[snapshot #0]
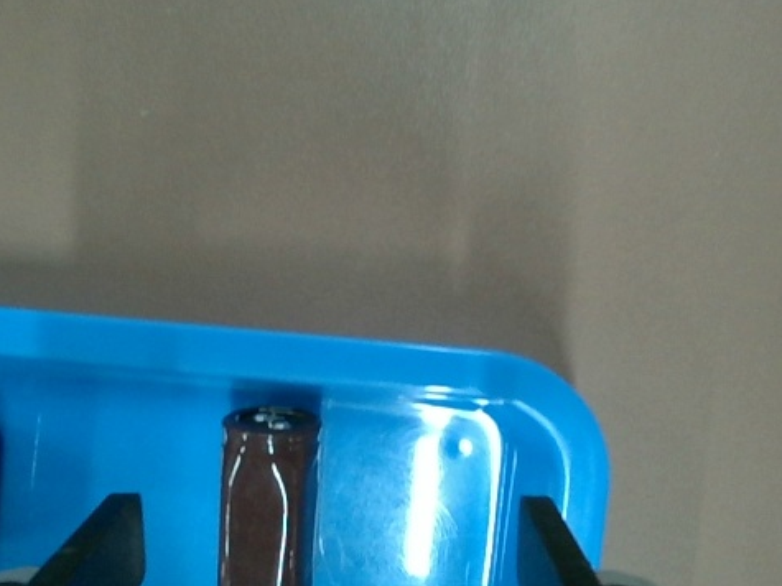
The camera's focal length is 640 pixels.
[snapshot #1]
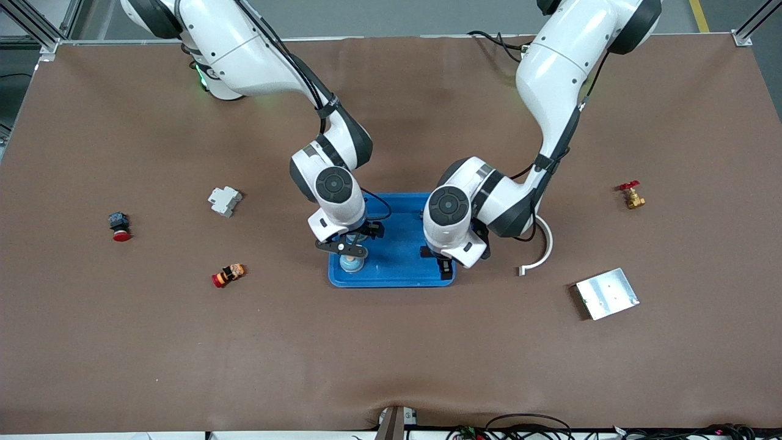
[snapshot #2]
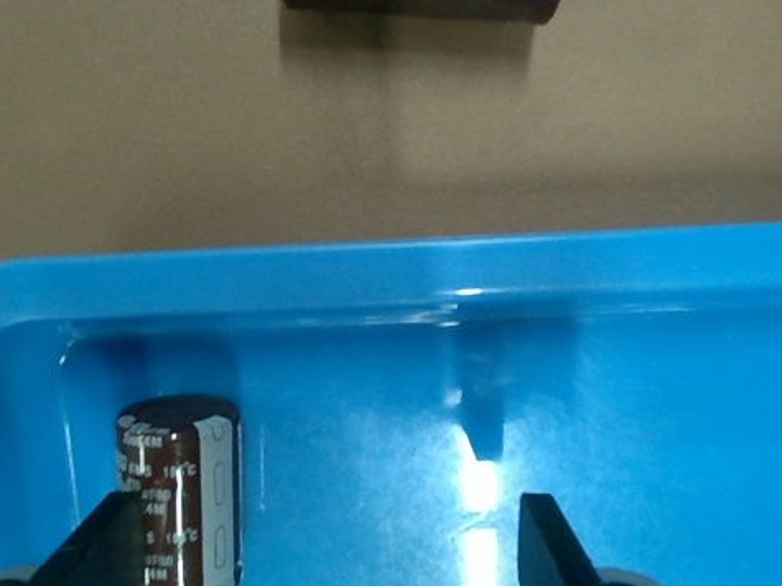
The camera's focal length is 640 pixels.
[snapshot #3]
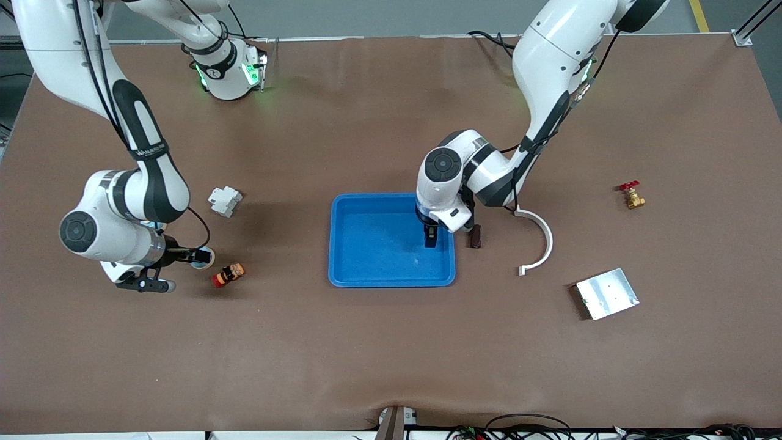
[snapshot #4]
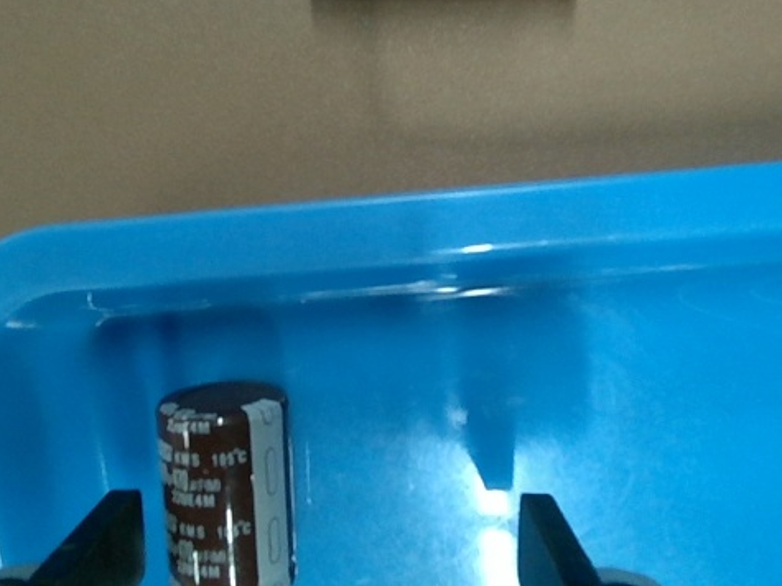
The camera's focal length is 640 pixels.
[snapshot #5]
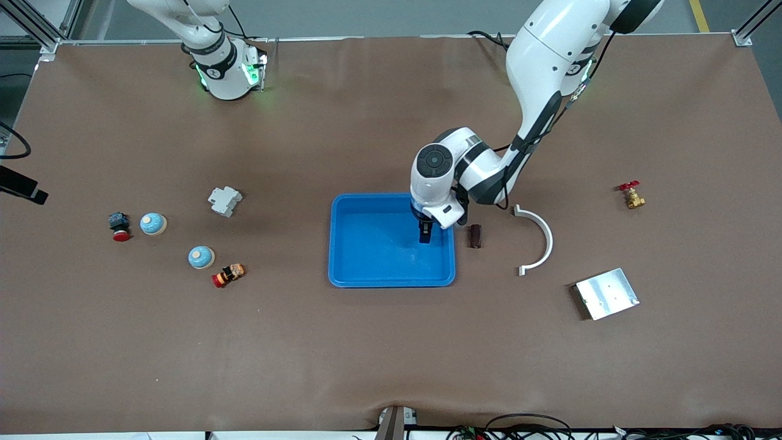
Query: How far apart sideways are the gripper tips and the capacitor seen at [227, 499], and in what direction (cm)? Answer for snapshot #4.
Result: 2.0 cm left
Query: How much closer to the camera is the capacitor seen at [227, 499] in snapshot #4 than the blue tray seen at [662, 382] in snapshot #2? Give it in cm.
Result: 3.6 cm
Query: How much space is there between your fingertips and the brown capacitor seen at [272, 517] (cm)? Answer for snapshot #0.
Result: 2.6 cm
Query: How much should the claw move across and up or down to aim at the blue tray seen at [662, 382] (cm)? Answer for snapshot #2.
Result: 8.8 cm right, 3.7 cm up
